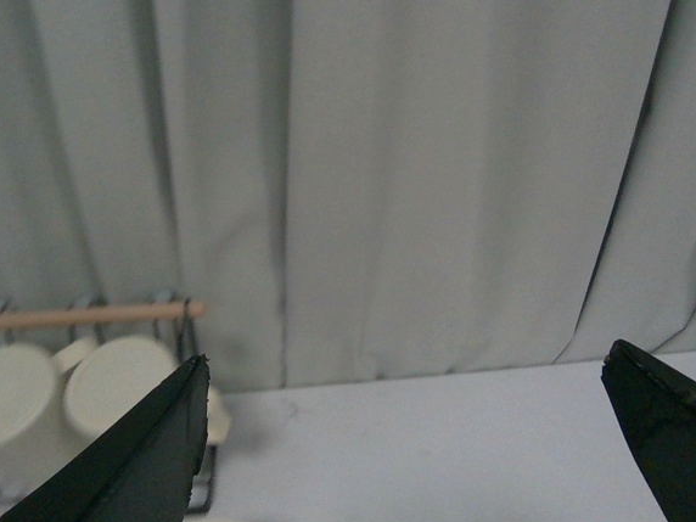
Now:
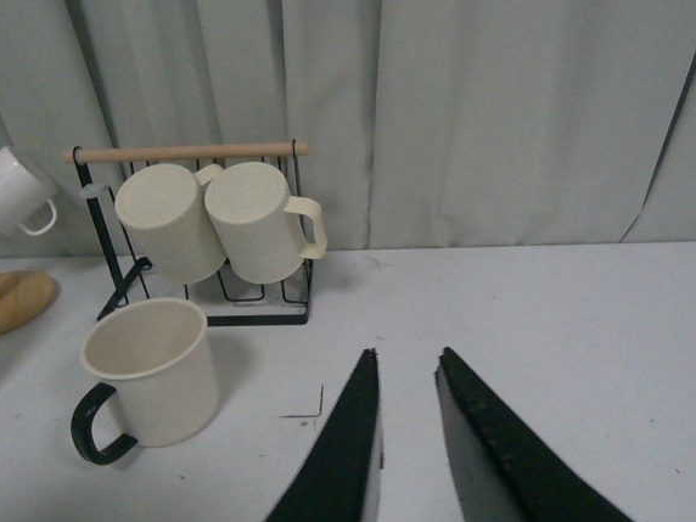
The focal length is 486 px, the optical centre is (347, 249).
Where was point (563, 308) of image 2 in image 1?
[502, 463]
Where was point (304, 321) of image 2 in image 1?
[205, 510]
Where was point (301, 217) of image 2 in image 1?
hidden
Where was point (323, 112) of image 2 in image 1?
[224, 256]
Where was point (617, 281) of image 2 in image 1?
[555, 419]
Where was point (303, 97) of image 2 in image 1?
[199, 243]
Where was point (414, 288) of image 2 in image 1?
[337, 446]
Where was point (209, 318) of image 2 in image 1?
hidden
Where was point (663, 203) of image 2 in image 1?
[594, 328]
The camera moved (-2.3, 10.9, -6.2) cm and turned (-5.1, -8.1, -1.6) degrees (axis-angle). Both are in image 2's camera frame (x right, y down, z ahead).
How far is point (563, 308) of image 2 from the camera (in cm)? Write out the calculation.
Same point in image 1: (502, 463)
Lens distortion: small
With the camera's turn undone = (502, 463) rotated by (5.1, 8.1, 1.6) degrees = (569, 429)
Disparity in y = 429 - 308 = 121 px
Pixels from centre = 429 - 249 = 180 px
Depth = (focal length * move down - pixels from centre * move ahead) / disparity = (486 * 10.9 - 180 * (-6.2)) / 121 = (5297.4 - (-1116)) / 121 = 6413.4 / 121 = 53.0 cm
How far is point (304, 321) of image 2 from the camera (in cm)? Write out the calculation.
Same point in image 1: (205, 510)
Lens distortion: small
With the camera's turn undone = (205, 510) rotated by (5.1, 8.1, 1.6) degrees = (275, 447)
Disparity in y = 447 - 321 = 126 px
Pixels from centre = 447 - 249 = 198 px
Depth = (focal length * move down - pixels from centre * move ahead) / disparity = (486 * 10.9 - 198 * (-6.2)) / 126 = (5297.4 - (-1227.6)) / 126 = 6525 / 126 = 51.8 cm
